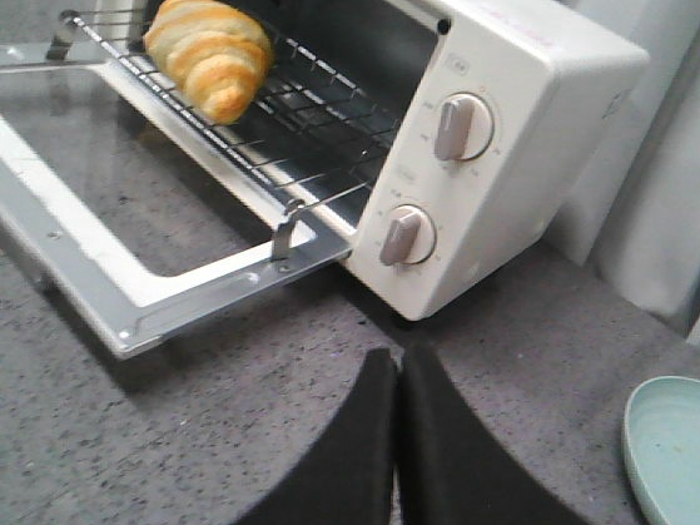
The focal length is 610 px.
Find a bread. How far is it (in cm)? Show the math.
Position in the image: (204, 44)
Edges: (155, 18), (258, 87)
Span in the image = √((258 - 155)² + (87 - 18)²) = 124 px
True span ≈ 8.7 cm
Depth = focal length · true span / span in the image = 610 · 8.7 / 124 = 42.8 cm
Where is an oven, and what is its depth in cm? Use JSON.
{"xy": [416, 137], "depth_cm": 35.8}
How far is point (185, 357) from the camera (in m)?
0.331
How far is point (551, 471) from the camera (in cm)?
36.7
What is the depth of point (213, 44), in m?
0.401
